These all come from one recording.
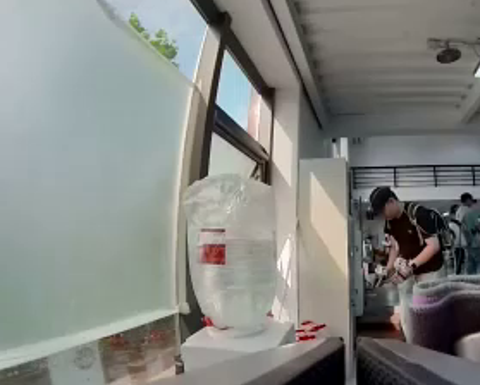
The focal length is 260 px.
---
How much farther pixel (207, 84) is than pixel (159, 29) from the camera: 0.23 meters.
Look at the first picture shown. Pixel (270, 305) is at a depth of 0.79 meters.
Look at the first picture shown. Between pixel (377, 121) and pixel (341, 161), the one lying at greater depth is pixel (377, 121).
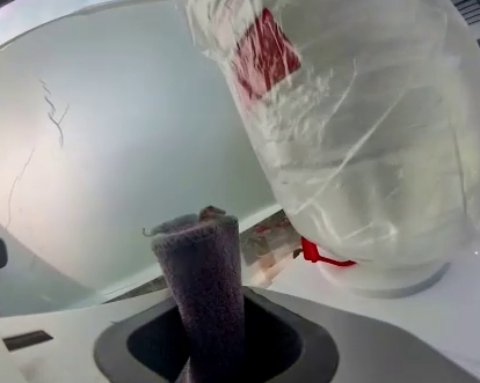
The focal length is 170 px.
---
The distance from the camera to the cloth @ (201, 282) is 0.06 meters.
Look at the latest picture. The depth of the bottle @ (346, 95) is 0.10 meters.
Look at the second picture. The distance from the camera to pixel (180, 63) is 0.64 meters.
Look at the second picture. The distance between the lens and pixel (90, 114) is 0.47 meters.
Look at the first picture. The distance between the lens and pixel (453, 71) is 1.89 meters.
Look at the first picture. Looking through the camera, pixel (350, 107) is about 3.06 meters away.
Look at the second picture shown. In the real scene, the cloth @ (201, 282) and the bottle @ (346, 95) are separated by 0.13 meters, point to point.
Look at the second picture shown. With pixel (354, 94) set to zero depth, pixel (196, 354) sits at -0.03 meters.
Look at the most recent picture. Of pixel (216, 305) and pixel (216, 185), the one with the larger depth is pixel (216, 185).
